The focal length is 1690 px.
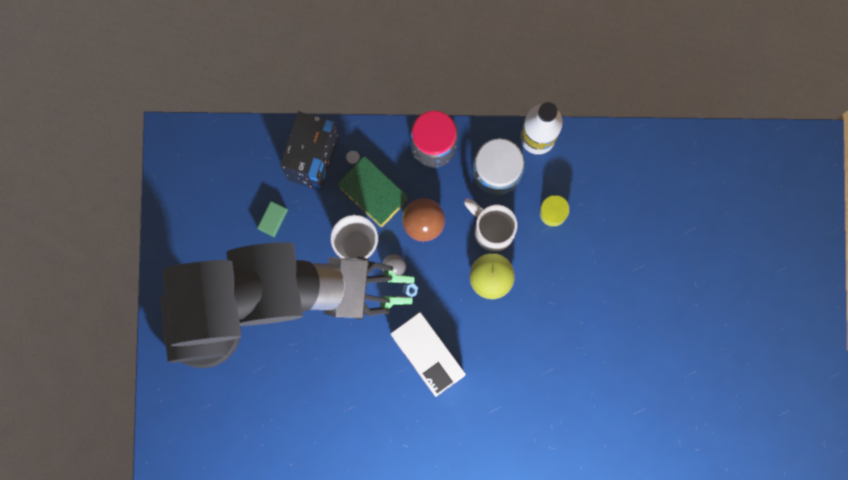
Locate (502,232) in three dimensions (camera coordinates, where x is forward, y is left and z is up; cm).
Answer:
(285.8, -13.3, 1.3)

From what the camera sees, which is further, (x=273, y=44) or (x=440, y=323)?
(x=273, y=44)

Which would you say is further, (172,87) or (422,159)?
(172,87)

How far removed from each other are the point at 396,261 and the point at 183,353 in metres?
0.391

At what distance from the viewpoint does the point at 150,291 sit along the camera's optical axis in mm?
2851

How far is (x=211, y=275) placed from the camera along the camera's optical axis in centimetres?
231.3

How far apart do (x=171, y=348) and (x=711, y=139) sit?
0.975 m

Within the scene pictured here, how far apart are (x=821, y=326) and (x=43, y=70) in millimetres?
1807

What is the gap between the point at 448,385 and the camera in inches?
108.43

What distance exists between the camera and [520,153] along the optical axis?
2781 millimetres

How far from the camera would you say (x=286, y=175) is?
2.810 m

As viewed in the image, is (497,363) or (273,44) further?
(273,44)

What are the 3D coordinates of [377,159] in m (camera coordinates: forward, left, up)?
(2.876, 0.079, 0.137)

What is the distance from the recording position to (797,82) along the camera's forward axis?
12.139 ft

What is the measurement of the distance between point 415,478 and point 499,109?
1126 mm

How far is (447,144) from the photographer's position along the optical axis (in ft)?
8.996

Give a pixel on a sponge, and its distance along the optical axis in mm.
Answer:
[372, 191], 2838 mm

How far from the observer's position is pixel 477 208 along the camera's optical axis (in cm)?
278.6

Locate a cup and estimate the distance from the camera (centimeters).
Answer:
[354, 237], 285.7 centimeters
